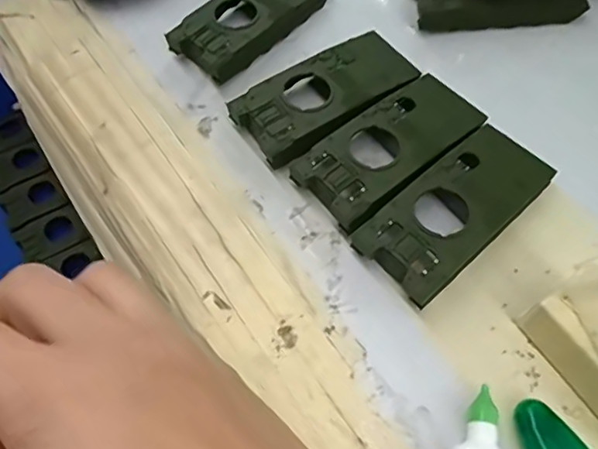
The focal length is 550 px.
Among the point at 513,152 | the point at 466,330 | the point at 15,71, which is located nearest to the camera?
the point at 466,330

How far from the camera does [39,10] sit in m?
0.379

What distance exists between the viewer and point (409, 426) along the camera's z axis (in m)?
0.239

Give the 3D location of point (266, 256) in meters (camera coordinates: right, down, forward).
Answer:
(-0.016, 0.016, 0.281)

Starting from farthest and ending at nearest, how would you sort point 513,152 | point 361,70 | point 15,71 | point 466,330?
1. point 15,71
2. point 361,70
3. point 513,152
4. point 466,330

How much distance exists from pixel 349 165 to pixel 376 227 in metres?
0.039

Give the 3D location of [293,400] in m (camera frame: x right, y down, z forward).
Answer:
(-0.002, 0.079, 0.247)

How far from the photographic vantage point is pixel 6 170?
1.811ft

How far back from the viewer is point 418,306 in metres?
0.259

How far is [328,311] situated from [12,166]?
1.401 feet

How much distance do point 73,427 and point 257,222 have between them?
7.04 inches

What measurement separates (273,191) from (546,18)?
0.207 meters

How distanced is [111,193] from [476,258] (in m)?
0.194

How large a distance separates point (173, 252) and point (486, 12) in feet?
0.784

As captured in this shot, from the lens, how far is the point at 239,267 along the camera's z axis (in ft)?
0.910

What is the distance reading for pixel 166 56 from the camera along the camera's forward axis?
0.346 metres

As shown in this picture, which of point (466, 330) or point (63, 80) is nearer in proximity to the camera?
point (466, 330)

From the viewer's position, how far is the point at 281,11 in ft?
1.118

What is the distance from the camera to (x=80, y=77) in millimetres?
339

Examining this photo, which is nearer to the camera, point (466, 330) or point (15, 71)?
point (466, 330)

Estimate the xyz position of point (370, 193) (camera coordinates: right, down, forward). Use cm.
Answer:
(3.6, -1.6, 27.4)

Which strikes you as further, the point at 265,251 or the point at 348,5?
the point at 348,5

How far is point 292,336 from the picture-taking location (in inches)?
10.27
